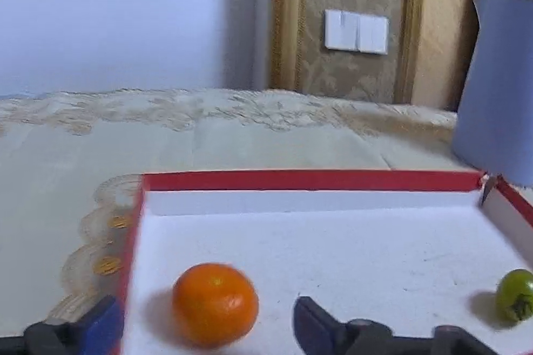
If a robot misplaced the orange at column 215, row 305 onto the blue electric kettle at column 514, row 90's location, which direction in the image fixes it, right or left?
Left
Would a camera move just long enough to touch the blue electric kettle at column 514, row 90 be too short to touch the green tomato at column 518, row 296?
No
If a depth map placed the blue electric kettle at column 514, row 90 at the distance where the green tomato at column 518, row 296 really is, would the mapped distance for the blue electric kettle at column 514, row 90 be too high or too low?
Too low
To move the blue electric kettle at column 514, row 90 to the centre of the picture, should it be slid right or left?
Left
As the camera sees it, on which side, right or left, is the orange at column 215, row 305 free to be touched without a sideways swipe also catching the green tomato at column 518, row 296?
Left
